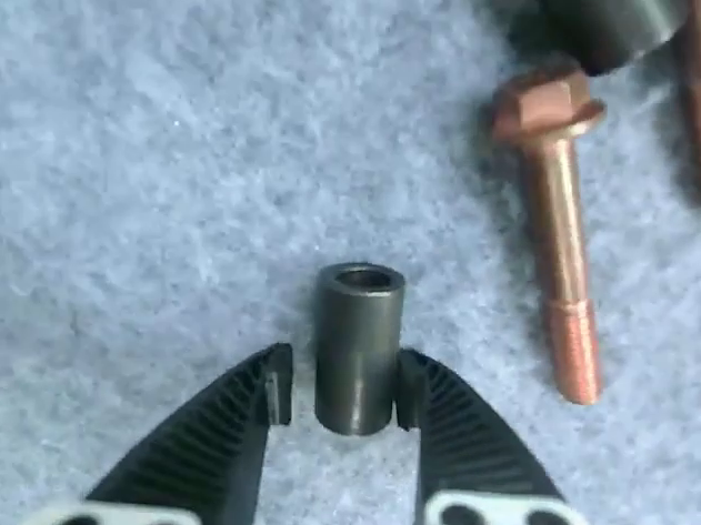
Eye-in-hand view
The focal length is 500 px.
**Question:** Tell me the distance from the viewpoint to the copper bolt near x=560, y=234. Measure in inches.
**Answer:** 3.7 in

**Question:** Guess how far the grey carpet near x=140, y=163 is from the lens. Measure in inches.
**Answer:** 3.7 in

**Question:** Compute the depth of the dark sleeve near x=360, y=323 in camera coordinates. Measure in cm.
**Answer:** 9.4 cm

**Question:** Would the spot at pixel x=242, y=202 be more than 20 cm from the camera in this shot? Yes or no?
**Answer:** no

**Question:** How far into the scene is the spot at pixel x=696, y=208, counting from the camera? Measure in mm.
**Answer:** 102 mm

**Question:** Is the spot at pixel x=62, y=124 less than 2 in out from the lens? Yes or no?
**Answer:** no

